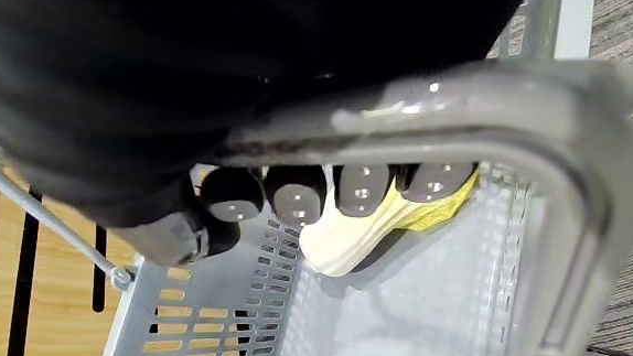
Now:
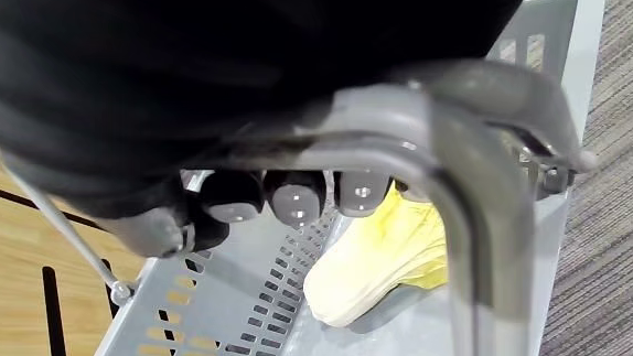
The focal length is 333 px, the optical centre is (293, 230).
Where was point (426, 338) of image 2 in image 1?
out of view
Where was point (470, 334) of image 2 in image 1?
on the gripper
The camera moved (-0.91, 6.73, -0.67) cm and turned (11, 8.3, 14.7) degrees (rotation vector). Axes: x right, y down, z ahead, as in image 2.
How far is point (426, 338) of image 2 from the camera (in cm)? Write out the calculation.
Same point in image 1: out of view, so can't triangulate
Estimated depth ≈ 29.8 cm
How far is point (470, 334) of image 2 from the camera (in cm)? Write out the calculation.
Same point in image 1: it moves with the camera, so can't triangulate
Estimated depth ≈ 6.9 cm
